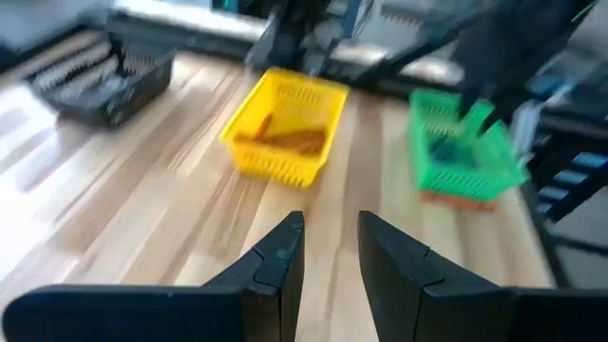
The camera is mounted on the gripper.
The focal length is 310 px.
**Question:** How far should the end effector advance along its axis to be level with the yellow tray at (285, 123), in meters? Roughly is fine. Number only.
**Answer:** 0.34

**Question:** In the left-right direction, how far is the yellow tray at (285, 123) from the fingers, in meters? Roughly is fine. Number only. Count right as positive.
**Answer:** -0.04

